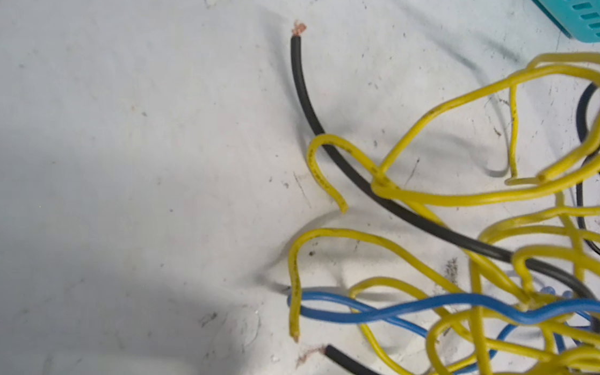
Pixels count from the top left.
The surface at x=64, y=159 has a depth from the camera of 84 millimeters.
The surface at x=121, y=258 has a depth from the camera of 89 millimeters.
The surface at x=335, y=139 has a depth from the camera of 123 millimeters.
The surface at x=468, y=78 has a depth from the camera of 172 millimeters.
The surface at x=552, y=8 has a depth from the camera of 204 millimeters.
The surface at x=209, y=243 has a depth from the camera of 102 millimeters.
